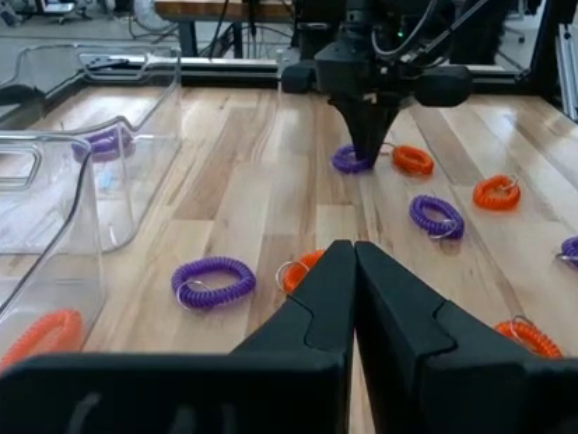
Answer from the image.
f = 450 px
From the gripper's fingertips, which is farther away: the orange spring keychain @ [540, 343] or the orange coil @ [497, 191]? Answer in JSON.
=> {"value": "orange coil"}
Relative to the photo, should the orange coil @ [497, 191] be pushed down or up so it arrives at the purple coil @ [195, 298]? Answer in JSON.
=> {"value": "down"}
To end up at the purple coil @ [195, 298], should the orange coil @ [497, 191] be nudged left or right? Answer in JSON.
=> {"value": "left"}
Versus the purple coil @ [195, 298], is the orange coil @ [497, 191] closer or farther in camera depth? Answer in JSON.
=> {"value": "farther"}
